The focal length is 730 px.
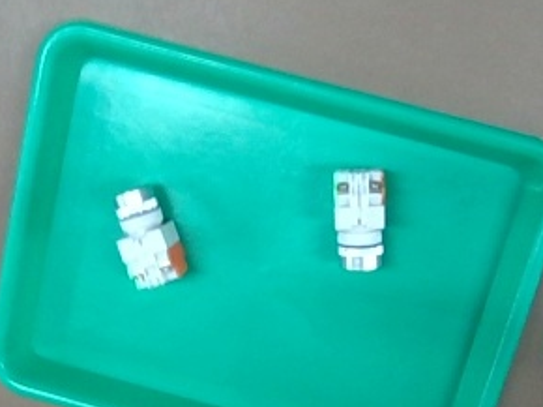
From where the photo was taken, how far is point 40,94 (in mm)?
460

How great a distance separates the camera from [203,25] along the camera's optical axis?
46.8 centimetres

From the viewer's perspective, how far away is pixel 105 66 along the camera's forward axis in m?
0.476

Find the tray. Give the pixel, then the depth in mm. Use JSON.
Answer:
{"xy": [244, 396], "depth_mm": 502}

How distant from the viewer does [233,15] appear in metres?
0.465

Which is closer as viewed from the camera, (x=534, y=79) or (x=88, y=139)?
(x=534, y=79)

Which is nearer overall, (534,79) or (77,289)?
(534,79)

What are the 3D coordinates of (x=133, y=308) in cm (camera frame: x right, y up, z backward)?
(-9.5, -7.3, -50.0)

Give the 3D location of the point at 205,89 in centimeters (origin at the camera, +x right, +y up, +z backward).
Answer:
(-4.2, 7.3, -47.3)

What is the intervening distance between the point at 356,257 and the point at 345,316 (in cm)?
5.7

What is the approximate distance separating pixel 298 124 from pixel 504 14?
14.3 cm

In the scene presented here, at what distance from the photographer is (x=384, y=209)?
439 millimetres

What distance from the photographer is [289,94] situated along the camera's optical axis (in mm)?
453

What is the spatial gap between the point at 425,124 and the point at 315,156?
0.243ft

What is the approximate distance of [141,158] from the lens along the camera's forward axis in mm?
484

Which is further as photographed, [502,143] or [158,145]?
[158,145]

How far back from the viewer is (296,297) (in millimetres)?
488

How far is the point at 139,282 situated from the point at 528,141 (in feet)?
0.839
